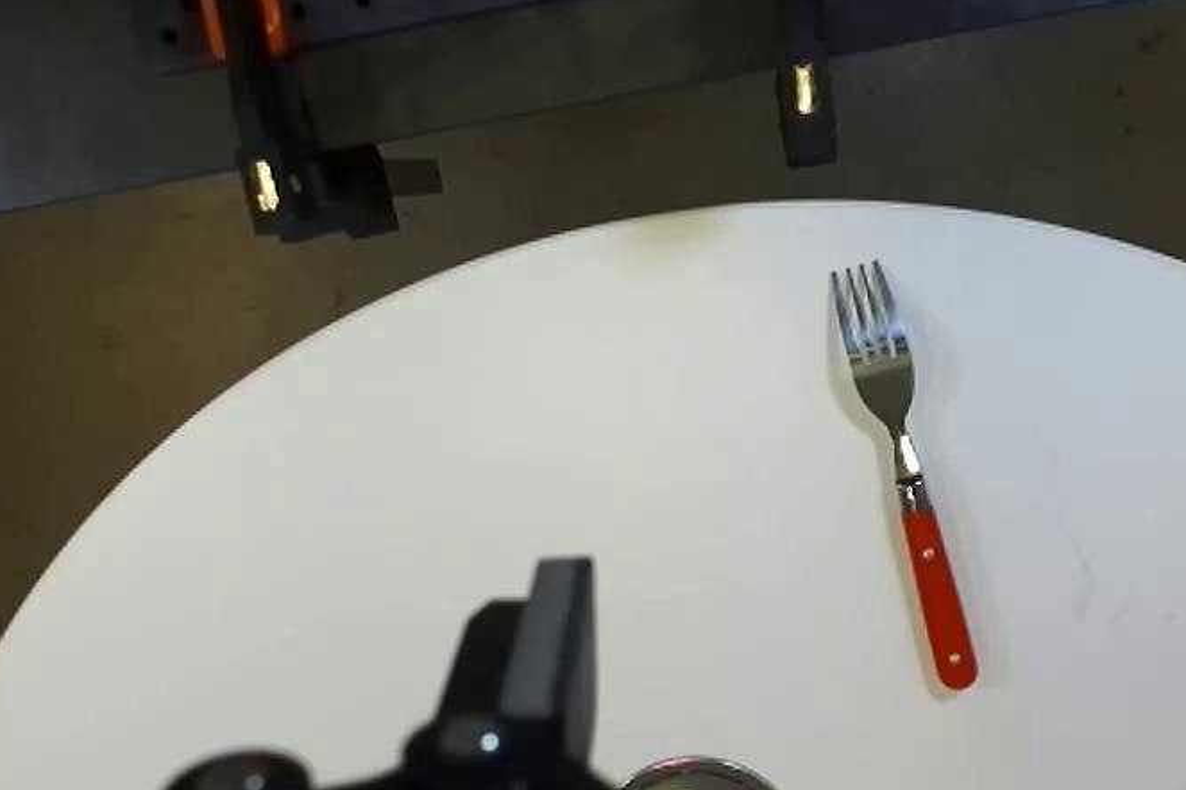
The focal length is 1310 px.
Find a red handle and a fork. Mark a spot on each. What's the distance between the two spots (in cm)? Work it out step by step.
Red handle: at (934, 571), depth ≈ 57.2 cm
Fork: at (879, 352), depth ≈ 55.2 cm
Offset in the image plane ≈ 9.7 cm
Depth offset = 57.2 - 55.2 = 2.0 cm
Distance = √(offset in the image plane² + depth offset²) = √(9.7² + 2.0²) = 9.9 cm
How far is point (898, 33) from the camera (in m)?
0.495
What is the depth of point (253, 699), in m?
0.616
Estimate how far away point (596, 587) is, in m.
0.596
